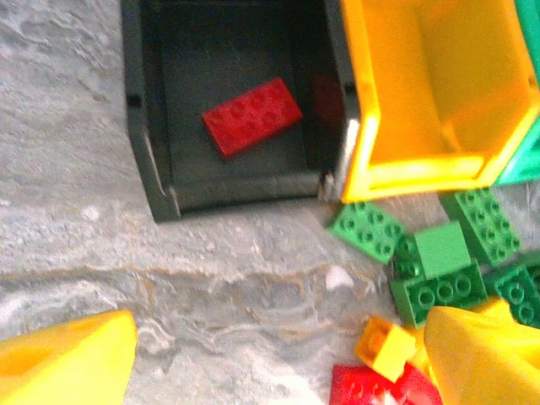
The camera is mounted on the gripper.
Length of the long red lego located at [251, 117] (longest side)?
0.064 m
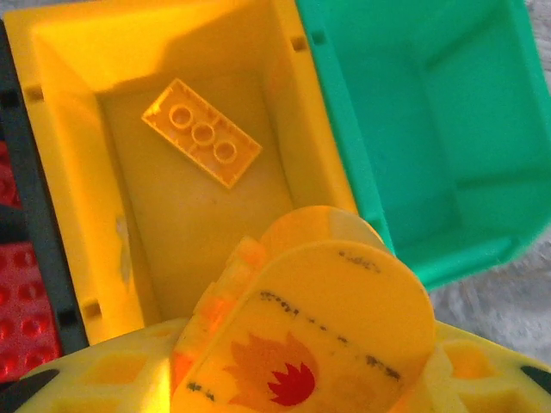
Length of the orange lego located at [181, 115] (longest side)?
0.064 m
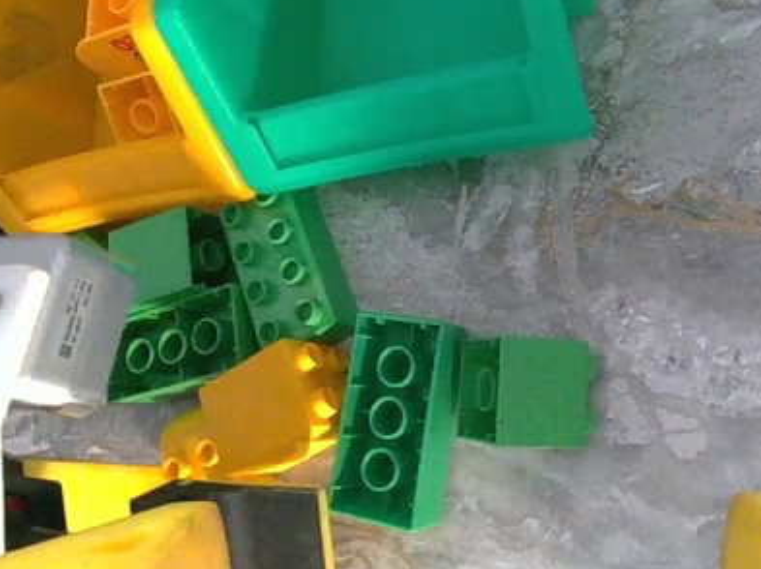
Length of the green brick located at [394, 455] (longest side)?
0.064 m
